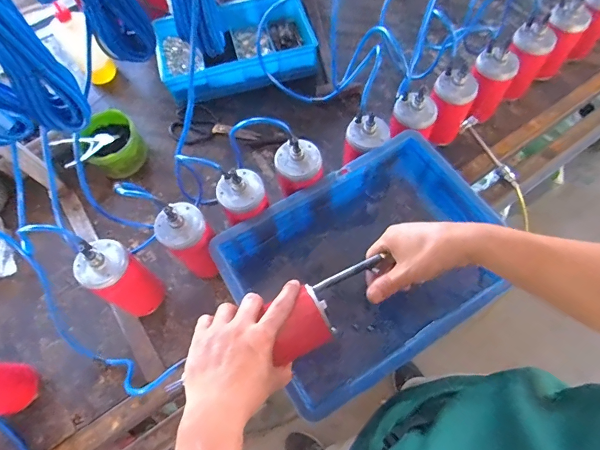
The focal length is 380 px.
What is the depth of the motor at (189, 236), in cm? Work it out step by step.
Opposite edges: (156, 216), (218, 273)
Physical size ≈ 14.2 cm
Size in pixels = sqrt((218 - 156)^2 + (273 - 216)^2) = 84 px
Depth = focal length * physical size / size in pixels = 380 * 14.2 / 84 = 64.2 cm
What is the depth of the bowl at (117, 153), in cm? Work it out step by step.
Opposite edges: (93, 114), (131, 176)
Physical size ≈ 15.3 cm
Size in pixels = sqrt((131 - 93)^2 + (176 - 114)^2) = 73 px
Depth = focal length * physical size / size in pixels = 380 * 15.3 / 73 = 79.6 cm
